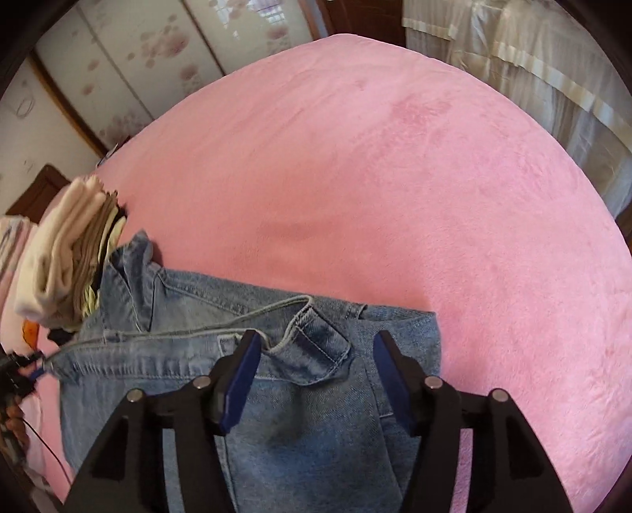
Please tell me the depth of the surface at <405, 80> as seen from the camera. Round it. 31 cm
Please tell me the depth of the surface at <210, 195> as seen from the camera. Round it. 29 cm
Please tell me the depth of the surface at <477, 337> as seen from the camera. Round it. 13 cm
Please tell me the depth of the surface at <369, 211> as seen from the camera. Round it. 20 cm
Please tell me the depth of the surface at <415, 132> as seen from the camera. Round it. 23 cm
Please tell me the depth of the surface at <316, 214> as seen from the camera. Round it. 22 cm
